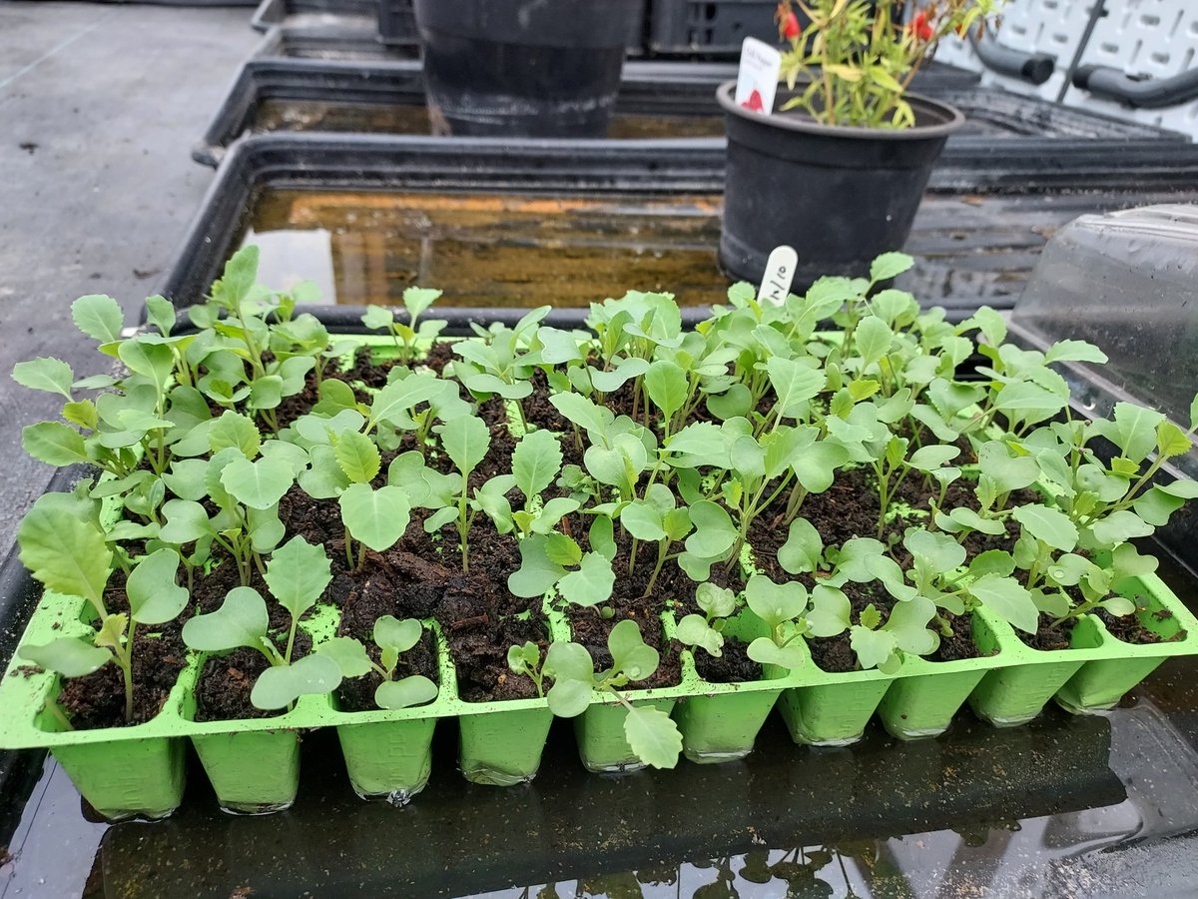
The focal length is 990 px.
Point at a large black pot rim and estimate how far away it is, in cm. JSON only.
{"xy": [850, 130], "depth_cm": 65.0}
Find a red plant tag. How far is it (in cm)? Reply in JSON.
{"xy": [757, 76], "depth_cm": 66.8}
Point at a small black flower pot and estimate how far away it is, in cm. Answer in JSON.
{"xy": [823, 187], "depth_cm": 68.3}
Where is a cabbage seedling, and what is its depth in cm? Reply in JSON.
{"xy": [91, 583], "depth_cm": 38.2}
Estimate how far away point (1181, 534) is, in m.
0.529
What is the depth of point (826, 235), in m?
0.702
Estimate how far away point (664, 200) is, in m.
0.893
